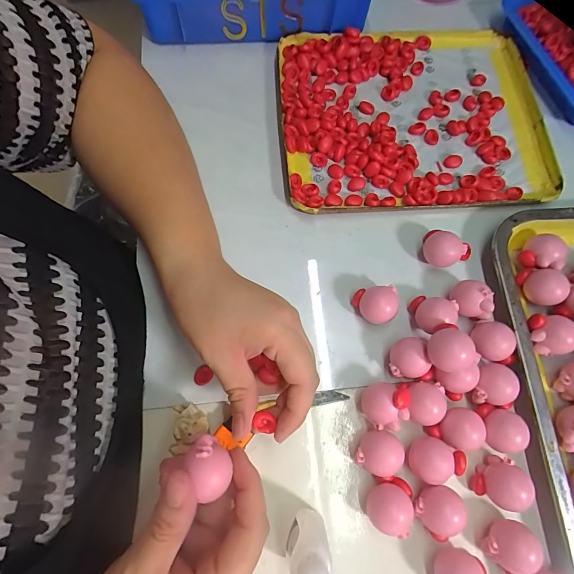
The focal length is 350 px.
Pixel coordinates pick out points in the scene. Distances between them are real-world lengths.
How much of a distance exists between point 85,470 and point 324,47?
15.86 inches

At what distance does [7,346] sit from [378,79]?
0.378 metres

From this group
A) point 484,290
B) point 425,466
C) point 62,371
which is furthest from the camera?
point 484,290

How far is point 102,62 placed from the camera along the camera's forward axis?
263 mm

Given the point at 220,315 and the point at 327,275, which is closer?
the point at 220,315

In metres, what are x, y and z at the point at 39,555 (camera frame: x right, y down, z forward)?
(-0.120, 0.130, 0.167)

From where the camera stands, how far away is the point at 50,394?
18.2 cm

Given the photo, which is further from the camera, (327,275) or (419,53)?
(419,53)

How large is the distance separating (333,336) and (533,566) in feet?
0.619

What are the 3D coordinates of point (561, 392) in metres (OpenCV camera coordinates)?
(0.207, 0.079, 0.262)

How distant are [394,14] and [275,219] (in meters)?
0.294

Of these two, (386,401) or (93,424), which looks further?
(386,401)

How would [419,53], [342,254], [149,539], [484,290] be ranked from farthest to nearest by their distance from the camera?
1. [419,53]
2. [342,254]
3. [484,290]
4. [149,539]

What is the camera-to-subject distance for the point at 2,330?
0.172 metres

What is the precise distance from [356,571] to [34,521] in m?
0.199

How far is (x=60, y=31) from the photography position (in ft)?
0.786

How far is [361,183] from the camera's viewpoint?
312mm

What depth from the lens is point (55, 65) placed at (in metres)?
0.239

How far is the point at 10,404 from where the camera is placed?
17.6 centimetres

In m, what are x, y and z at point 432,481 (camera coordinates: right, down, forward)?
(0.098, 0.131, 0.233)

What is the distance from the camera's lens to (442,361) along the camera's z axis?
236 millimetres

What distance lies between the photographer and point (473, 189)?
1.021 feet

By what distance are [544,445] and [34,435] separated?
0.319 m
